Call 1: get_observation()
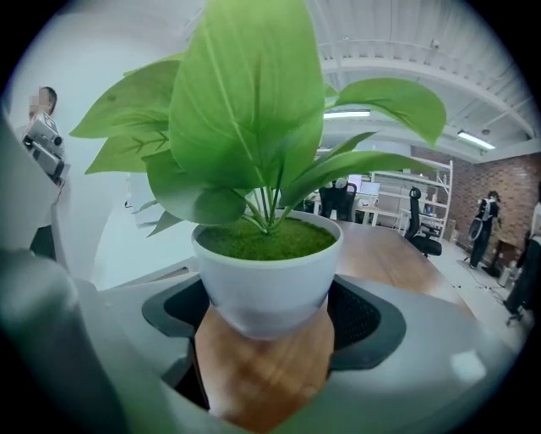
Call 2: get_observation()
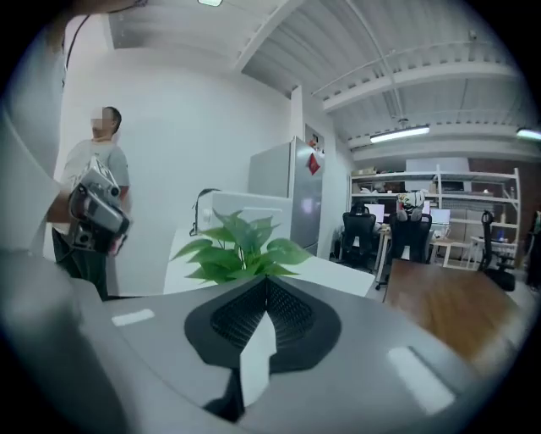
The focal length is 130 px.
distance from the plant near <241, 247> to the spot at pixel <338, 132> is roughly 3.54 meters
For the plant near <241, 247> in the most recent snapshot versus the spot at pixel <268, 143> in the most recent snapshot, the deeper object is the spot at pixel <268, 143> in the most recent snapshot.
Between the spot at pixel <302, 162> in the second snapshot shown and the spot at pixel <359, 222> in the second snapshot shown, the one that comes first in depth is the spot at pixel <302, 162> in the second snapshot shown.
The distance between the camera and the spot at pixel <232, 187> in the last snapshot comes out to 1.22 meters.
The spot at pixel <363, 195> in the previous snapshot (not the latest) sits 1.83 meters from the camera.
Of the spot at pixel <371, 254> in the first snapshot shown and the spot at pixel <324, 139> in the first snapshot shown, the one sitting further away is the spot at pixel <324, 139> in the first snapshot shown.
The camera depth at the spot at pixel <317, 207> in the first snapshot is 2.00 meters.
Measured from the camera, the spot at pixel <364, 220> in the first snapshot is 2.25 meters away.
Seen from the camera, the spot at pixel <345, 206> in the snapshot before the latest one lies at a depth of 1.49 meters.
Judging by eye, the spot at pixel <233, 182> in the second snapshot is 1.23 meters from the camera.
